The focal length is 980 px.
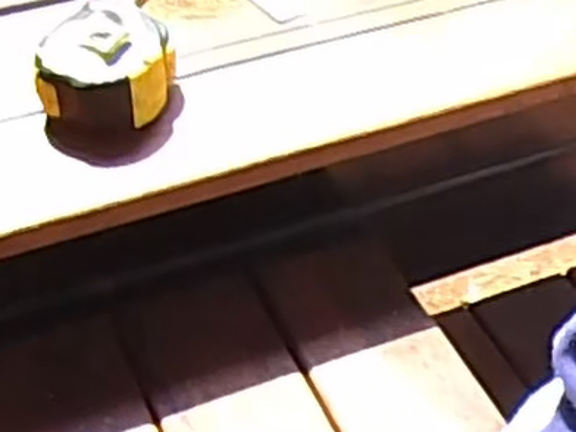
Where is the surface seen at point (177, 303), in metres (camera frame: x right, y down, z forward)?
(-0.070, 0.055, 0.614)

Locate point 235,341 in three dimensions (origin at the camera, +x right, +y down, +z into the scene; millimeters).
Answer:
(-32, 78, 605)

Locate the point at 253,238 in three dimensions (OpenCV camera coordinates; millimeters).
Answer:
(-22, 15, 627)

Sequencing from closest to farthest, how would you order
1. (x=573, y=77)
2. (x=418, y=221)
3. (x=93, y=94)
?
(x=93, y=94) < (x=573, y=77) < (x=418, y=221)

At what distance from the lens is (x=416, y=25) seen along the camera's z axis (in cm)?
64.8

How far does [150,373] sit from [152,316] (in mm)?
39

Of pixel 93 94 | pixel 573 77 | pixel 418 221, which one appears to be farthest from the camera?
pixel 418 221

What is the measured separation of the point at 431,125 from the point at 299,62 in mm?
100

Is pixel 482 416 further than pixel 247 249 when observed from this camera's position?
No

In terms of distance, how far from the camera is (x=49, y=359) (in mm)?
576

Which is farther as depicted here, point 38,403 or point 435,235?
point 435,235

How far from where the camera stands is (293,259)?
0.645 meters

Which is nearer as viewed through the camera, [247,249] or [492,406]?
[492,406]

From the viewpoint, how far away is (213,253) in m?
0.620

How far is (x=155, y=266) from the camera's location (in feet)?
1.996

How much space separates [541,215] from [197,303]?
284 mm

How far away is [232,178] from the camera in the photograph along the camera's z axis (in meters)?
0.540

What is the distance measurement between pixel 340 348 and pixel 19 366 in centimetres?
19.0

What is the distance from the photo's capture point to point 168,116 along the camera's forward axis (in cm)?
56.8

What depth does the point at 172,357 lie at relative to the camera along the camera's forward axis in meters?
0.593

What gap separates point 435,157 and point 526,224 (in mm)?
104

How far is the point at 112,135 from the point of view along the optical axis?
554mm

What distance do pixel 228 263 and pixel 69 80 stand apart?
163 millimetres
